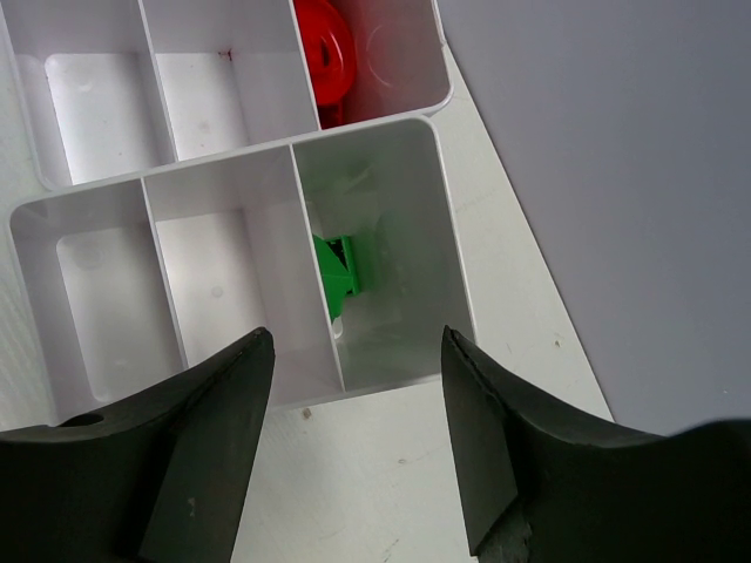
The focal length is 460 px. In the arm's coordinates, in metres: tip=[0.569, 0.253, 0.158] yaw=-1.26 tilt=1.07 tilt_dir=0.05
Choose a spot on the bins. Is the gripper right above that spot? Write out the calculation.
Bins: pixel (229, 165)
Where the gripper would land: (327, 340)
Gap right in the image ≈ -0.039 m
Gap up in the image ≈ 0.064 m
Image right, in the arm's axes = (cos(yaw), sin(yaw)) = (cos(-1.26), sin(-1.26)) = (0.306, -0.952)
Image up, in the arm's axes = (-sin(yaw), cos(yaw)) = (0.952, 0.306)
Move = gap right × image right + gap up × image up = -0.039 × (0.306, -0.952) + 0.064 × (0.952, 0.306) = (0.049, 0.057) m
Target = tip + move = (0.569, 0.253) + (0.049, 0.057) = (0.618, 0.310) m
Distance to move = √(0.049² + 0.057²) = 0.075 m
Lined up (within 0.02 m)? 0.075 ≥ 0.02, so no
